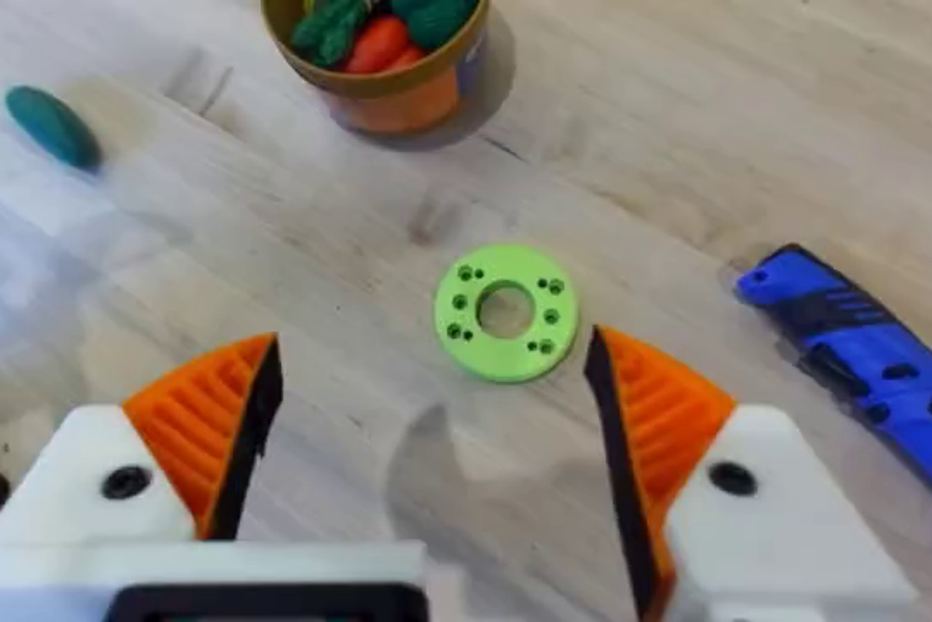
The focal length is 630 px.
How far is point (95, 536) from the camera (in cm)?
10.4
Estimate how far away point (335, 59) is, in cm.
38.2
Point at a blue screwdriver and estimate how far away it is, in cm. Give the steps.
Location: (872, 367)
Edge pixels: (845, 403), (911, 332)
Size in the image = sqrt((911 - 845)^2 + (403 - 332)^2) = 97 px
True size: about 5.0 cm
Distance = focal length * true size / size in the image = 630 * 5.0 / 97 = 32.5 cm
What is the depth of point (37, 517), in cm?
10.9
